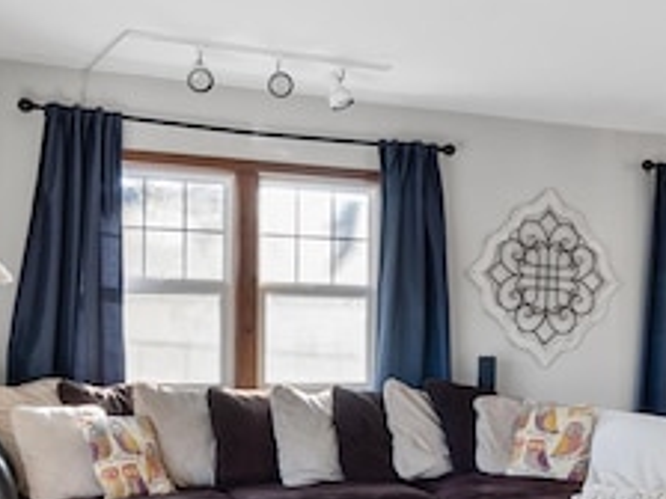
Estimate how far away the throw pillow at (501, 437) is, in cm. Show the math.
Endpoints: (501, 395), (501, 475)
Physical size ≈ 38.9 cm
Apparent size = 475 - 395 = 80 px
Focal length ≈ 970 px
Depth = focal length × physical size / apparent size = 970 × 38.9 / 80 = 471.7 cm
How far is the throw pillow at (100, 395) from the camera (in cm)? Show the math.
Endpoints: (57, 394), (132, 401)
Physical size ≈ 33.3 cm
Apparent size = √((132 - 57)² + (401 - 394)²) = 75 px
Depth = focal length × physical size / apparent size = 970 × 33.3 / 75 = 430.7 cm
